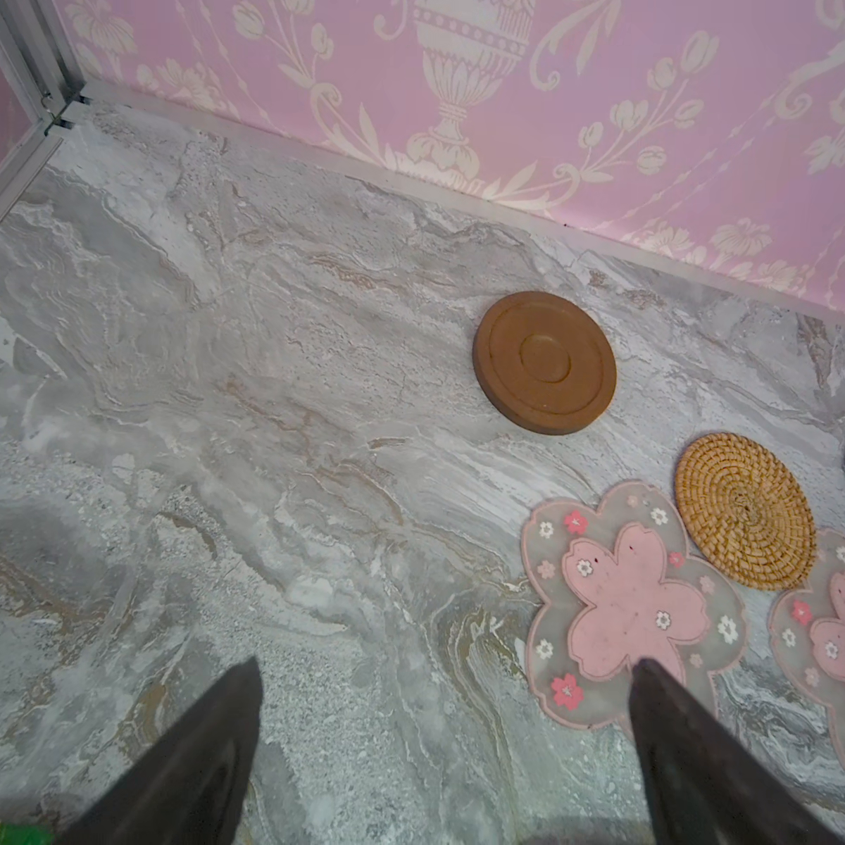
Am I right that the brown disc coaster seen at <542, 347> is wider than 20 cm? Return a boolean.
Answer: false
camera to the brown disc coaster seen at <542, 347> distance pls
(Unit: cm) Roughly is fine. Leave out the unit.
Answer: 36
